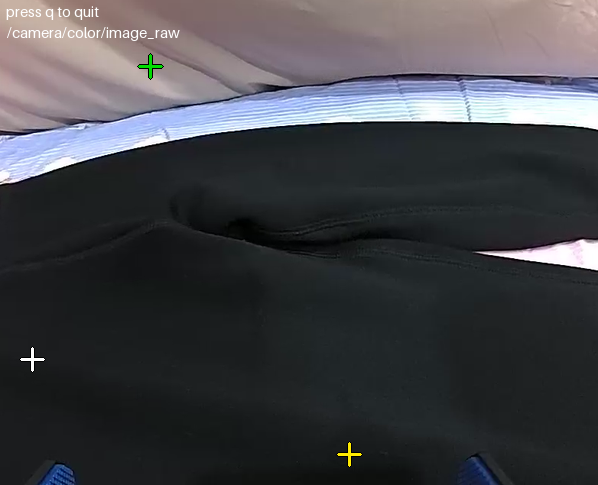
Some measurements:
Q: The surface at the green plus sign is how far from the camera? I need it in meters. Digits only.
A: 0.465
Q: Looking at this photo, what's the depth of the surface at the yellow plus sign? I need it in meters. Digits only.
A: 0.179
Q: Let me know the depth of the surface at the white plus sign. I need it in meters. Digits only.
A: 0.223
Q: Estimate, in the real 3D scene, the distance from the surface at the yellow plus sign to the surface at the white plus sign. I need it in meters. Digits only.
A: 0.176
